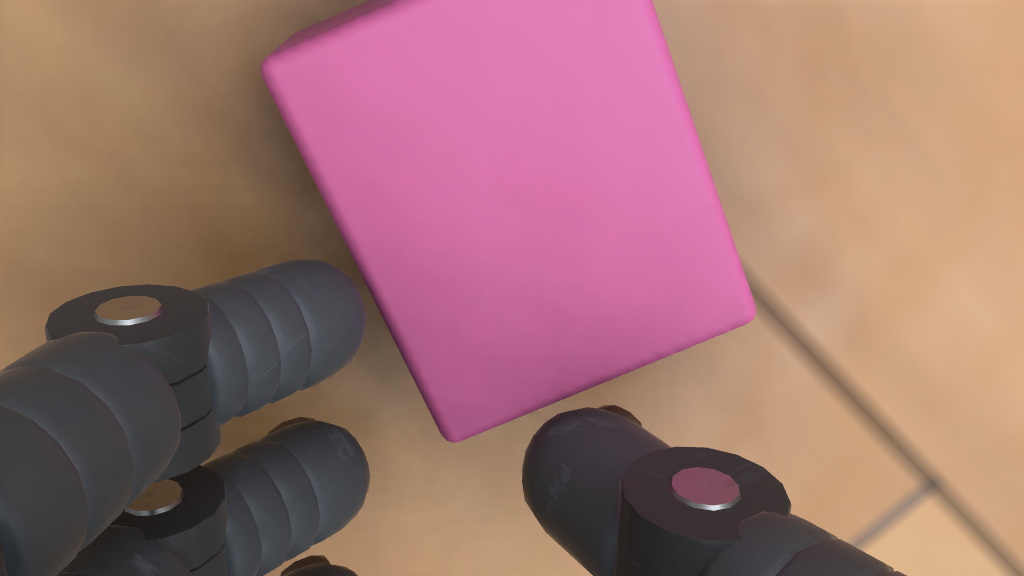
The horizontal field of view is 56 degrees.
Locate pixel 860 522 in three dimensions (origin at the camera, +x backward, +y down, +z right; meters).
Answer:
(-0.173, 0.042, 0.062)

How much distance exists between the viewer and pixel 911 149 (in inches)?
5.89

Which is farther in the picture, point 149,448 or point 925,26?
point 925,26

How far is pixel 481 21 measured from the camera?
4.33 inches

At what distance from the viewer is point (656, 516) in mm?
107

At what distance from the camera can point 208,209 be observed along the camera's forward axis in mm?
143

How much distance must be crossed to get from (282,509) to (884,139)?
10.3cm

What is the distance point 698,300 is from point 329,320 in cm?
4.7

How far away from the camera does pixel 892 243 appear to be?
0.155 m

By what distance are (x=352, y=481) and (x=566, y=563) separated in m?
0.060

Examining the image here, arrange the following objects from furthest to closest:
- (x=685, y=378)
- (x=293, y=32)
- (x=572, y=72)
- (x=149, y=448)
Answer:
(x=685, y=378) > (x=293, y=32) > (x=572, y=72) > (x=149, y=448)

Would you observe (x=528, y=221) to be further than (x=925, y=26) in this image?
No

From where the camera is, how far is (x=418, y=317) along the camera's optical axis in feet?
0.399

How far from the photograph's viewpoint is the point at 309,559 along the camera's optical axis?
0.142 metres

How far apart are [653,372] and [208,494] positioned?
0.076 metres

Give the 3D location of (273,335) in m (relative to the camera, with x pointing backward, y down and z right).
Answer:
(-0.108, 0.005, -0.027)

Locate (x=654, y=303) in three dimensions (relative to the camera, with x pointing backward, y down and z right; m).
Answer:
(-0.124, 0.002, 0.018)

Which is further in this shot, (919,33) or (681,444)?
(681,444)

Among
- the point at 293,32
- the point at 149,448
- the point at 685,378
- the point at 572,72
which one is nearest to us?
the point at 149,448

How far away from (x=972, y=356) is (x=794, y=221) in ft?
0.136

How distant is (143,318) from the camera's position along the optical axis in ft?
0.325

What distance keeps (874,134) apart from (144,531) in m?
0.116

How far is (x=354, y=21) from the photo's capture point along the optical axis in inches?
4.31
